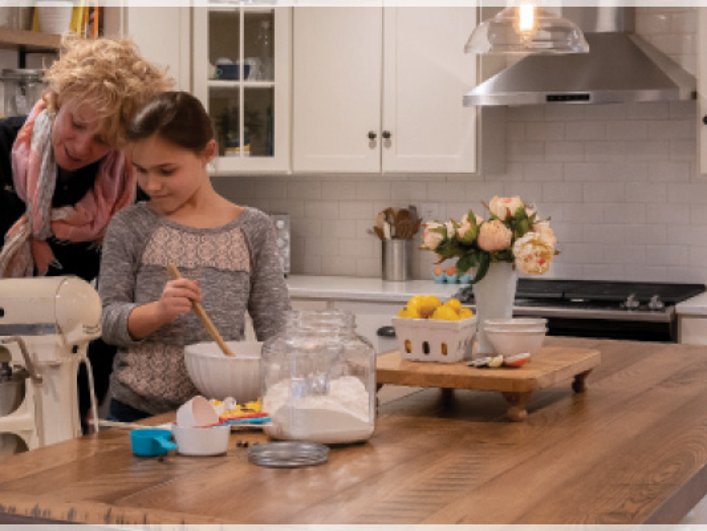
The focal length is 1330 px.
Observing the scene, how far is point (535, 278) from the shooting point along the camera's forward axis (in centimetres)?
545

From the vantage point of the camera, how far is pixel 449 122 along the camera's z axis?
207 inches

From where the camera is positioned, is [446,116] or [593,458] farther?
[446,116]

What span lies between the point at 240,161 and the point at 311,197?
1.83 feet

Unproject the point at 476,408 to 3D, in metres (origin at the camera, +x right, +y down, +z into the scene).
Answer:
(0.24, 0.27, 2.56)

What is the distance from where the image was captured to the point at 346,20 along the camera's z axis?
5.41 metres

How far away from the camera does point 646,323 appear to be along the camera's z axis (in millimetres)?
4666

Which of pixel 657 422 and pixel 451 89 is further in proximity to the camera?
pixel 451 89

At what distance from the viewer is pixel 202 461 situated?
201 centimetres

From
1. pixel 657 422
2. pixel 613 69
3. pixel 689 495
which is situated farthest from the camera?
pixel 613 69

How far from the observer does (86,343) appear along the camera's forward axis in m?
2.31

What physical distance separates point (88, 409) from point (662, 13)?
3161 millimetres

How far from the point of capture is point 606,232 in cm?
543

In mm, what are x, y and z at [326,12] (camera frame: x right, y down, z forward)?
(-109, -1036, 5441)

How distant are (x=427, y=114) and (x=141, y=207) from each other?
274 centimetres

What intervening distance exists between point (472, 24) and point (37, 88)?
1.70 m

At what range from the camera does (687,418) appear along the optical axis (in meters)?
2.42

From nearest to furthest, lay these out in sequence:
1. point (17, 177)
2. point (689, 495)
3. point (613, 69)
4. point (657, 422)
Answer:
1. point (689, 495)
2. point (657, 422)
3. point (17, 177)
4. point (613, 69)

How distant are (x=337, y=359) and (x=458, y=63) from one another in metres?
3.26

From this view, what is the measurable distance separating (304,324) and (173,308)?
0.32m

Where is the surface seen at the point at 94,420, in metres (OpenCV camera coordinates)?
(-0.45, 0.27, 2.29)

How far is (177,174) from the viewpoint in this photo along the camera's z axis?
258 cm

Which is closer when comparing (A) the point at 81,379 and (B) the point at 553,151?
(A) the point at 81,379
